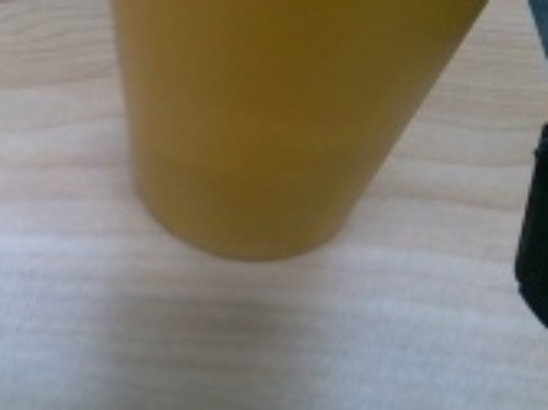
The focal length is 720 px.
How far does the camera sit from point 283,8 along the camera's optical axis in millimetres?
102

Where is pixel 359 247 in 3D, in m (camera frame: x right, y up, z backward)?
(0.020, -0.010, -0.183)

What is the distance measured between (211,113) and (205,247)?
51 mm

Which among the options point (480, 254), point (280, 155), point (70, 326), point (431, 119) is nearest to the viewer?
point (280, 155)

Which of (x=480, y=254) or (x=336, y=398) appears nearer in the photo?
(x=336, y=398)

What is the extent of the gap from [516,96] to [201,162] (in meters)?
0.119

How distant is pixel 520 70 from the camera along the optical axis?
22.9cm

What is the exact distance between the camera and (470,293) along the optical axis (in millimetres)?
181

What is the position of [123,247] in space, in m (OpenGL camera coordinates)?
(-0.037, -0.010, -0.171)

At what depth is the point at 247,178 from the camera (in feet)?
0.469

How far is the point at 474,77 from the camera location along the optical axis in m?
0.224

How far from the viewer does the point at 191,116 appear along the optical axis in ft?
0.435

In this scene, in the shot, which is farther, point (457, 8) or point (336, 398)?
point (336, 398)

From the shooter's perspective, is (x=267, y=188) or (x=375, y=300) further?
(x=375, y=300)

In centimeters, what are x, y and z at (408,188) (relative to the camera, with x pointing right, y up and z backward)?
(3.4, 0.5, -19.6)

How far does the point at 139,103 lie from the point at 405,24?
2.31 inches

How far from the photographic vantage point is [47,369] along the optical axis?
152 millimetres

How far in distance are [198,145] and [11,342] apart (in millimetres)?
62

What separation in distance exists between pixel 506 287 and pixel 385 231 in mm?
30

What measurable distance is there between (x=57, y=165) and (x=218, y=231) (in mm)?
49

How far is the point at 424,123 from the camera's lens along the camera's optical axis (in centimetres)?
21.0

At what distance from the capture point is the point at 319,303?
172 mm

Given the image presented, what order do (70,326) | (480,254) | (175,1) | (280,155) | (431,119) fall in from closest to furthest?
(175,1) < (280,155) < (70,326) < (480,254) < (431,119)
